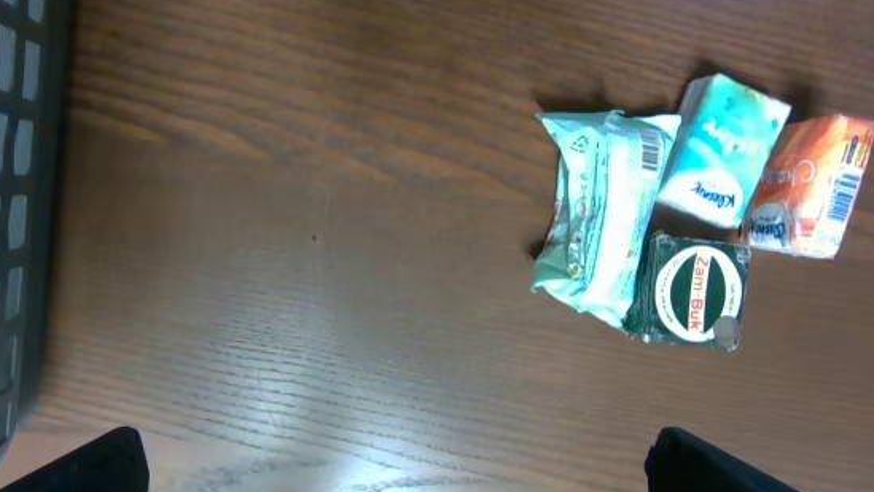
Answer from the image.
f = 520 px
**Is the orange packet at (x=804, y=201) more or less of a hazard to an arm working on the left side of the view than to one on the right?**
Less

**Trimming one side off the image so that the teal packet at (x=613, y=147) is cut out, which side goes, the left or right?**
Right

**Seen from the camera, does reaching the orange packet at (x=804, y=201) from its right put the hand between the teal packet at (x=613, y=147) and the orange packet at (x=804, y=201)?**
No

